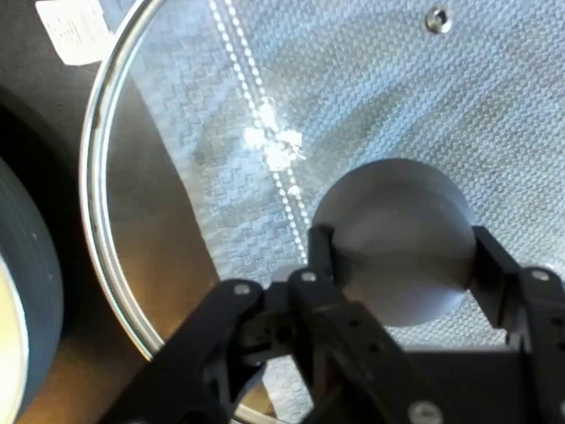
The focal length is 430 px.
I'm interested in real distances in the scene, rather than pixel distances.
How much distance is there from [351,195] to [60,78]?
19.5cm

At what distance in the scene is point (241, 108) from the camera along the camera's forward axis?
0.25 meters

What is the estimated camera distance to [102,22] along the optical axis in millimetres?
244

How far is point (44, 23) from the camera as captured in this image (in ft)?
0.81

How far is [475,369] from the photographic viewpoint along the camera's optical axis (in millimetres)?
88

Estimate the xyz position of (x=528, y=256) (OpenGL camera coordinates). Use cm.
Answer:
(16.2, -2.9, -27.2)

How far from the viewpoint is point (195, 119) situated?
25.5 centimetres

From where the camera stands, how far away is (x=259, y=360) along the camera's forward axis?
11.8 cm

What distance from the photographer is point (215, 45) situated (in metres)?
0.24

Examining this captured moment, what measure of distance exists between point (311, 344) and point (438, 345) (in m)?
0.22

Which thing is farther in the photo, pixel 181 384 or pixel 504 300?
pixel 504 300

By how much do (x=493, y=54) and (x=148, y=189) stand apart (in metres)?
0.22

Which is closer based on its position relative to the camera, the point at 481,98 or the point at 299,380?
the point at 481,98

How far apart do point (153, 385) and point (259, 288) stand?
4.1 centimetres

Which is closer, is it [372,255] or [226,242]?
[372,255]

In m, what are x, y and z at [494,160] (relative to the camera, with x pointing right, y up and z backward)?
(0.130, 0.032, -0.256)

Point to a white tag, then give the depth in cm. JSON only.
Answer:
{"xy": [74, 32], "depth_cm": 24.7}

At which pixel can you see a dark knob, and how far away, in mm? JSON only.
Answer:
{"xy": [406, 200], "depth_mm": 144}

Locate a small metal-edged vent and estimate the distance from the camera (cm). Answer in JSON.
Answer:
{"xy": [439, 20], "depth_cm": 23.5}

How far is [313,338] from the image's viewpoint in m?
0.10
